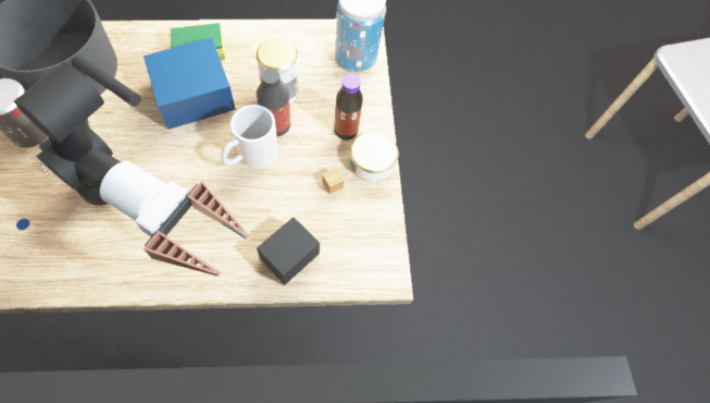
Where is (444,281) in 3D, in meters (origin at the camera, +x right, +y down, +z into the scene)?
(0.292, 0.264, 1.686)

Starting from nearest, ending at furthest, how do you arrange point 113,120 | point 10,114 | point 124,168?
point 124,168, point 10,114, point 113,120

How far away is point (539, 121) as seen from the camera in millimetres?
1994

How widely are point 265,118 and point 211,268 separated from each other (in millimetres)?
363

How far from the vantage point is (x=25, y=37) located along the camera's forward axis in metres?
0.928

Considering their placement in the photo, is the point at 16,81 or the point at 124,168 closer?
the point at 124,168

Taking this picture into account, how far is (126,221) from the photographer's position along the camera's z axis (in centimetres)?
82.1

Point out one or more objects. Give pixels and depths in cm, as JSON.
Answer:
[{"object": "can", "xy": [373, 156], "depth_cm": 87.1}, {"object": "bottle", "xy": [348, 108], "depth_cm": 83.3}]

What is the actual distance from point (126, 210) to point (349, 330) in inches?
43.85

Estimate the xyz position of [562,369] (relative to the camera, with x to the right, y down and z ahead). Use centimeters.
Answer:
(11.2, 9.1, 28.4)

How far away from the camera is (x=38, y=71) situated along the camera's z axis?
801 mm

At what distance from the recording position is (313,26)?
103.5 cm

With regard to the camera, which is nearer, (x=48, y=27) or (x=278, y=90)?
(x=278, y=90)

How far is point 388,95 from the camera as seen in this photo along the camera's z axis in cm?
97.3

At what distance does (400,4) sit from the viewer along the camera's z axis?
2.212m

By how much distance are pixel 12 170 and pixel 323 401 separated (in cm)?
83.9

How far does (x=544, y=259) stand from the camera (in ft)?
5.734

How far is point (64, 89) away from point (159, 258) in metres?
0.212
